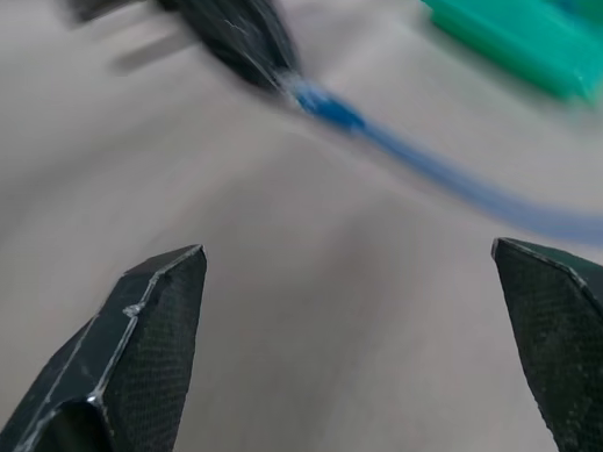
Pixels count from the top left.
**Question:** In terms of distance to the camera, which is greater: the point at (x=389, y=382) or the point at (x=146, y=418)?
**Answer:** The point at (x=389, y=382)

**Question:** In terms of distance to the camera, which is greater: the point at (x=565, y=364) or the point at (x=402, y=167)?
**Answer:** The point at (x=402, y=167)

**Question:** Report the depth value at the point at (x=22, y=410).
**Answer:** About 5.8 centimeters

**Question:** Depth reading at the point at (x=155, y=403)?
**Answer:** About 7.1 centimeters

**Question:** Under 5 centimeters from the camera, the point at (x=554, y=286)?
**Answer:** Nope

